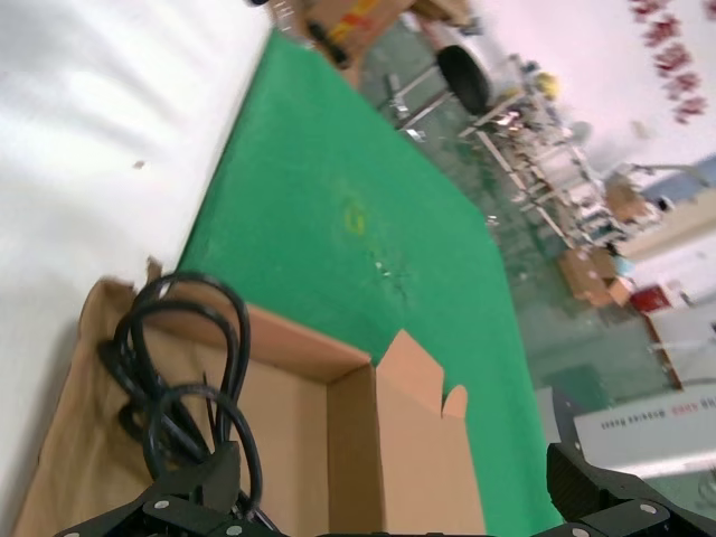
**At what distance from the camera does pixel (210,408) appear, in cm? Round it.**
29 cm

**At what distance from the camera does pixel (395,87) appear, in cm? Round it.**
344 cm

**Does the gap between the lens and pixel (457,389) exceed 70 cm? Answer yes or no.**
No

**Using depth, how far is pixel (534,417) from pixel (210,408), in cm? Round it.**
55 cm

